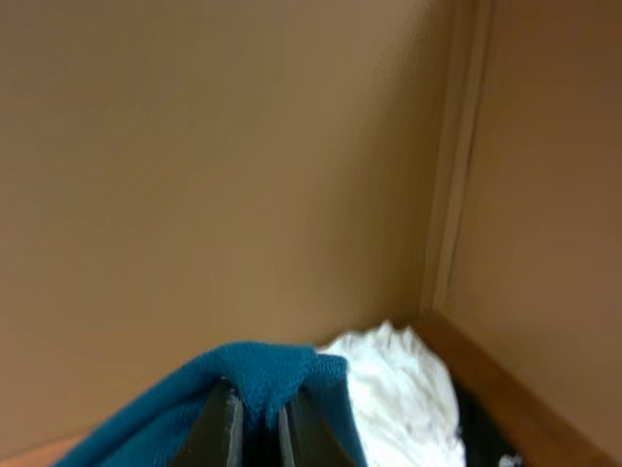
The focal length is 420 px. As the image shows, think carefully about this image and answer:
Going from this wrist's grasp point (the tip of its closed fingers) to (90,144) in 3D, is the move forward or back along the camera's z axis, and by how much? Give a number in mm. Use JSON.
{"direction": "forward", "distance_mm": 449}

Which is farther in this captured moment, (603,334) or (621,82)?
(603,334)

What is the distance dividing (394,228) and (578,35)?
1.327 feet

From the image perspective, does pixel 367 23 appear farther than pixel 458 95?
No

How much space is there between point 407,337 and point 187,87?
0.616 meters

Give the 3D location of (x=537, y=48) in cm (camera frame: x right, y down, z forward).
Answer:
(30.9, -25.4, 60.8)

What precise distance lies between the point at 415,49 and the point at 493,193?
0.273 metres

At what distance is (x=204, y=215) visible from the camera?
66.3 centimetres

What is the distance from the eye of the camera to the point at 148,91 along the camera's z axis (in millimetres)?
543

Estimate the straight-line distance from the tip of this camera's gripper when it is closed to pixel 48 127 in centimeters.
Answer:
56.1

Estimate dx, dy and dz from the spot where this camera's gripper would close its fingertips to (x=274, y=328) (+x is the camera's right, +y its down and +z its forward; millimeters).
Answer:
(-65, 155, 741)

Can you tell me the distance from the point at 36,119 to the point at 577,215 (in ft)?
2.413

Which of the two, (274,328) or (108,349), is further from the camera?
(274,328)

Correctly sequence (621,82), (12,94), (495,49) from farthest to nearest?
(495,49), (621,82), (12,94)

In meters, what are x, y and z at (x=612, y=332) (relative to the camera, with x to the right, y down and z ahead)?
(0.406, 0.135, 0.612)

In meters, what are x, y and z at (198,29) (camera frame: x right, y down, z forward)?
(-0.147, -0.267, 0.535)

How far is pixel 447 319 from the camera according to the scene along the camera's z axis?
95.4cm

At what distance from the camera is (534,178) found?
664 millimetres

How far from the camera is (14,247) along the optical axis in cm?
56.7

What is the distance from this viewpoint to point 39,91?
49.0 cm

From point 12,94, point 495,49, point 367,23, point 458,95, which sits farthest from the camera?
point 458,95

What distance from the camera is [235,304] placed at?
0.770 metres

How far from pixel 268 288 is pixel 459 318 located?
0.418m

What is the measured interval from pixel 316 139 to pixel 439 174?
270mm

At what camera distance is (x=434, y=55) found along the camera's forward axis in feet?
2.274

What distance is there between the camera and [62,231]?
58.4 centimetres

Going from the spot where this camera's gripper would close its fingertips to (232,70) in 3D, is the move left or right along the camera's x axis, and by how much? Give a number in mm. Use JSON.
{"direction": "left", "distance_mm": 100}
